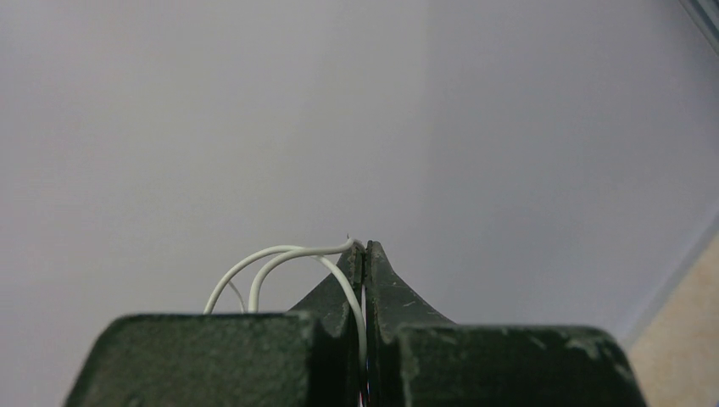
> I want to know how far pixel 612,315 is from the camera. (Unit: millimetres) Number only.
600
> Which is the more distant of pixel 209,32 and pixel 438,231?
pixel 438,231
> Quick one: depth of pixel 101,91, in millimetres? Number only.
432
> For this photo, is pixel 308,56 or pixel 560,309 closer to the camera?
pixel 308,56
